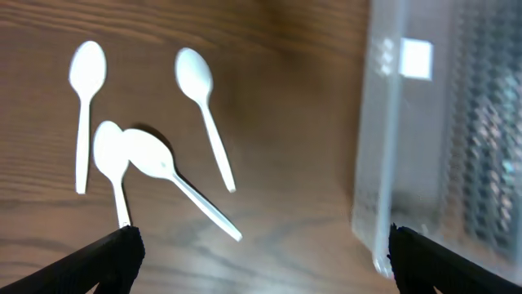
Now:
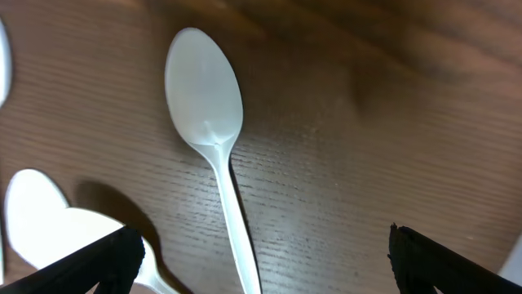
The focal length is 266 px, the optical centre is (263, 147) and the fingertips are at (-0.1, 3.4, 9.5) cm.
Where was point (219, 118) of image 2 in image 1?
[201, 83]
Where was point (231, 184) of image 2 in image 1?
[210, 114]
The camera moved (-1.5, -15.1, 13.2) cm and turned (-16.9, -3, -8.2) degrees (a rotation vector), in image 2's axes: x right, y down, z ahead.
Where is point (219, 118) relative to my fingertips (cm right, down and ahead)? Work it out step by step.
Match in image 1: (201, 83)
Lens distortion: small
Without the rotation = (201, 83) rotated by (16.9, 3, 8.2) degrees = (225, -16)
Shift in y = -16 − 118 = -134 px
Pixels from centre = -16 − 147 = -163 px
Depth = (focal length × move down − pixels from centre × move ahead) / shift = (266 × (-15.1) − (-163) × 13.2) / (-134) = (-4016.6 − (-2151.6)) / (-134) = -1865 / (-134) = 13.9 cm
Right of the camera = (x − centre x) × depth / focal length = (219 − 263) × 13.9 / 266 = -2.3 cm
Down from the camera = (y − centre y) × depth / focal length = (118 − 147) × 13.9 / 266 = -1.5 cm
From the fingertips = (right, down, depth) − fingertips = (-2.3, -1.5, 13.9) − (-0.1, 3.4, 9.5) = (-2.2, -4.9, 4.4) cm
Between the fingers? no
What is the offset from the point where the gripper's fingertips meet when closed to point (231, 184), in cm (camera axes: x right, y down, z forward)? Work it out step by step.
Match in image 1: (210, 114)
Lens distortion: small
Without the rotation = (210, 114) rotated by (16.9, 3, 8.2) degrees = (232, 23)
Shift in y = 23 − 184 = -161 px
Pixels from centre = 23 − 147 = -124 px
Depth = (focal length × move down − pixels from centre × move ahead) / shift = (266 × (-15.1) − (-124) × 13.2) / (-161) = (-4016.6 − (-1636.8)) / (-161) = -2379.8 / (-161) = 14.8 cm
Right of the camera = (x − centre x) × depth / focal length = (231 − 263) × 14.8 / 266 = -1.8 cm
Down from the camera = (y − centre y) × depth / focal length = (184 − 147) × 14.8 / 266 = 2.1 cm
From the fingertips = (right, down, depth) − fingertips = (-1.8, 2.1, 14.8) − (-0.1, 3.4, 9.5) = (-1.7, -1.3, 5.3) cm
Between the fingers? no
